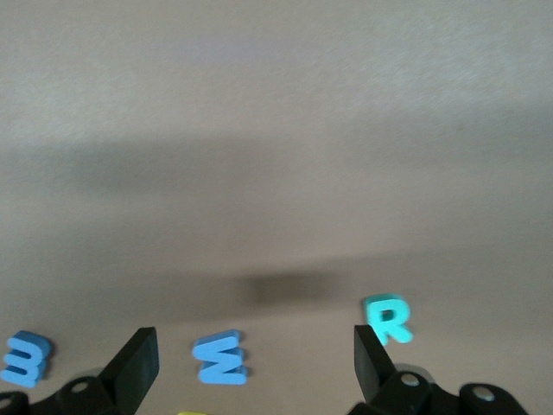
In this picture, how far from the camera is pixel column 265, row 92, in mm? Approximately 185mm.
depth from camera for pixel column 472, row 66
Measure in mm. That's 180mm.
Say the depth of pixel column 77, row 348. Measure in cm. That's 23.0cm.
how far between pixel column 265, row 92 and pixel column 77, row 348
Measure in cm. Best guess: 21.3cm.
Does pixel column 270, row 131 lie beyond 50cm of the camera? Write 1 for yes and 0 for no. 0
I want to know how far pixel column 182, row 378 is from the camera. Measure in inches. Estimated at 9.2in.
